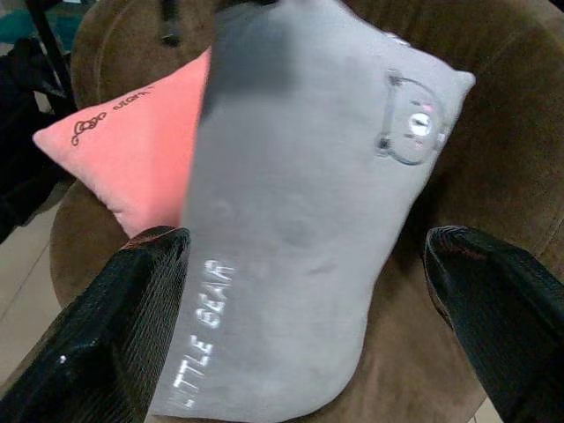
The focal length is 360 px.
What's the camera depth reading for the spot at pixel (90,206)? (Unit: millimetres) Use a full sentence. Measured from the camera, the spot at pixel (90,206) is 538 mm away.
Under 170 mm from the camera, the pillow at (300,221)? No
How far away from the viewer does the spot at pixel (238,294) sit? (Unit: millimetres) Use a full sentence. The camera is separated from the spot at pixel (238,294) by 267 mm.
